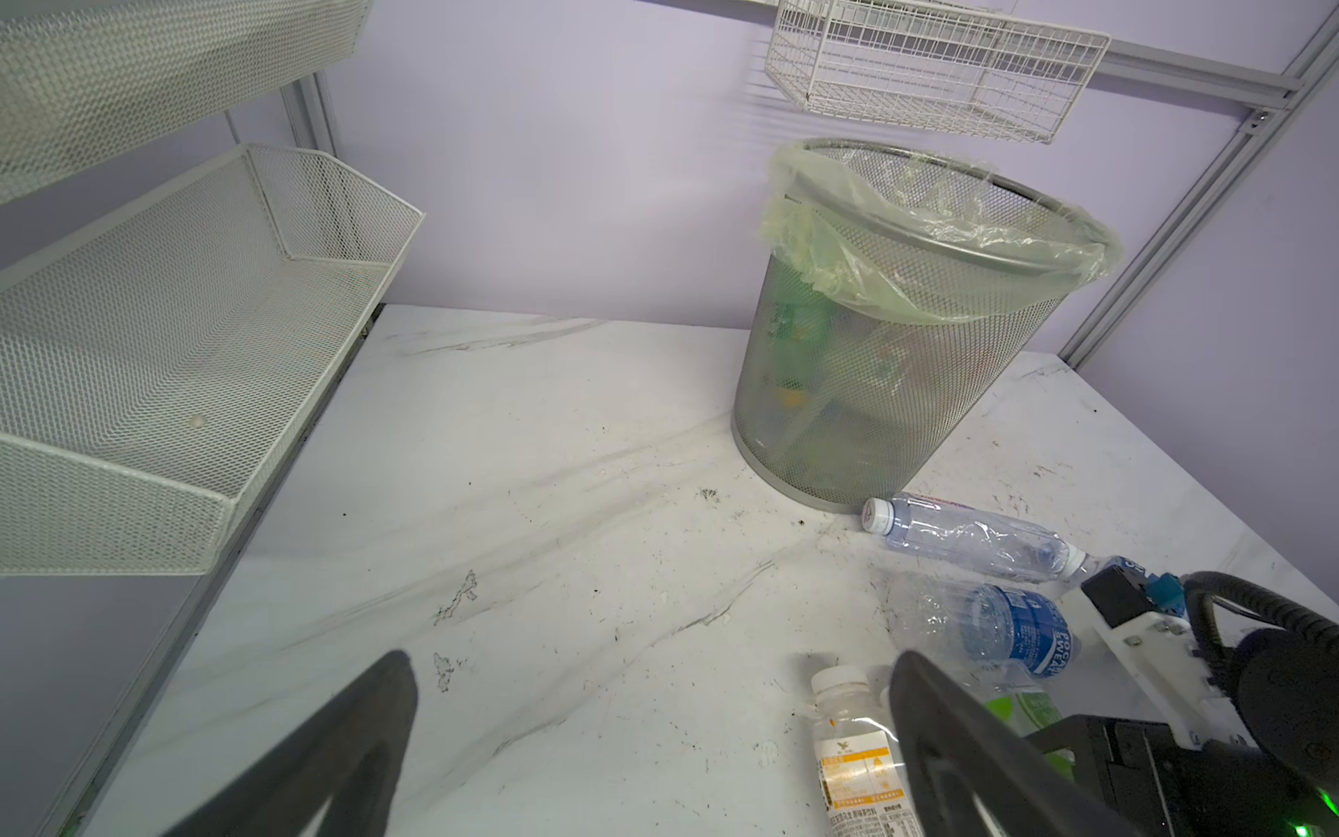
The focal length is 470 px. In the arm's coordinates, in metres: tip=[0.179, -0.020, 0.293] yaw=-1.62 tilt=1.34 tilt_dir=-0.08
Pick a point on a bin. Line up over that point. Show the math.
Bin: pixel (927, 259)
Where the gripper would land: below the image
Offset right in the image ≈ 0.186 m
Offset up in the image ≈ 0.257 m
Image right, in the arm's axes = (cos(yaw), sin(yaw)) = (cos(-1.62), sin(-1.62)) = (-0.049, -0.999)
Image up, in the arm's axes = (-sin(yaw), cos(yaw)) = (0.999, -0.049)
Move = offset right × image right + offset up × image up = 0.186 × (-0.049, -0.999) + 0.257 × (0.999, -0.049) = (0.248, -0.198) m
New position = tip + move = (0.179, -0.020) + (0.248, -0.198) = (0.427, -0.218) m
Length of the move = √(0.248² + (-0.198)²) = 0.317 m
Lined up before moving (within 0.02 m)? 0.317 ≥ 0.02, so no
